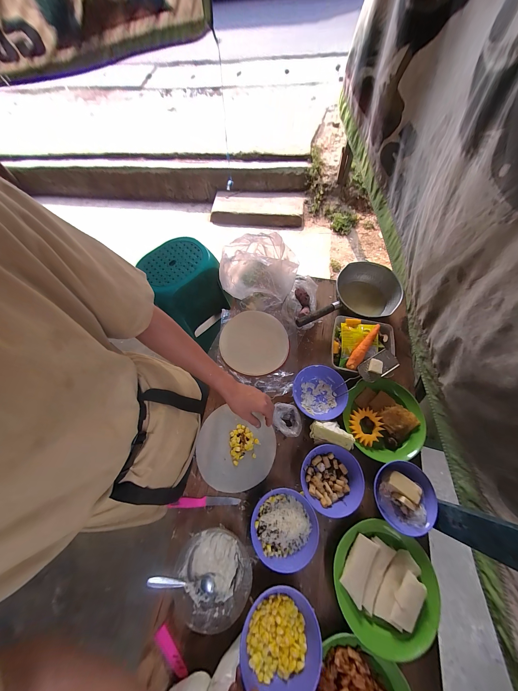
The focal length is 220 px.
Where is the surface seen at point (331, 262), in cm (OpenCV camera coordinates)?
(67.8, -77.5, 205.4)

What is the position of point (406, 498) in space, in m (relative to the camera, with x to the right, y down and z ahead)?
(0.360, 0.373, 0.533)

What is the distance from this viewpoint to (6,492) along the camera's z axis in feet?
0.565

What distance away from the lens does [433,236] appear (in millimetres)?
814

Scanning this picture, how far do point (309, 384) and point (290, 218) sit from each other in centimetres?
209.0

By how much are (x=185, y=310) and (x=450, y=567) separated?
2.213 m

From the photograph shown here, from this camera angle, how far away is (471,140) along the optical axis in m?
0.683

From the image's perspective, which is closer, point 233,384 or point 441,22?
point 233,384

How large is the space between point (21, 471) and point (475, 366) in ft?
3.083

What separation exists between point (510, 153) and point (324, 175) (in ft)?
7.082

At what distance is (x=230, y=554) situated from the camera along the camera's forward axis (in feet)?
1.659

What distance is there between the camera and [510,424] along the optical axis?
57.1 centimetres

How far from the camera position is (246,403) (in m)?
0.488

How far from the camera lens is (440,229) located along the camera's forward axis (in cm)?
78.4

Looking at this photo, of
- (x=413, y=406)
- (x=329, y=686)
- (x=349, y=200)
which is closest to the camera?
(x=329, y=686)

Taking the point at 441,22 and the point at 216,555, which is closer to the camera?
the point at 216,555

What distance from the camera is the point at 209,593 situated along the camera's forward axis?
0.480m

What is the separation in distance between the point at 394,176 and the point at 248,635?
5.662ft

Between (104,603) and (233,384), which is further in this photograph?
(104,603)

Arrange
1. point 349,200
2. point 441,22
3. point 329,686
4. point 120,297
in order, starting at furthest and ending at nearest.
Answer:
point 349,200
point 441,22
point 329,686
point 120,297

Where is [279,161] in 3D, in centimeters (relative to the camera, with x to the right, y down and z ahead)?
(20.8, -185.0, 220.4)

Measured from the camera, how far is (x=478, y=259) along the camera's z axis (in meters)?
0.651

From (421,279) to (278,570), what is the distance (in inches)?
41.73
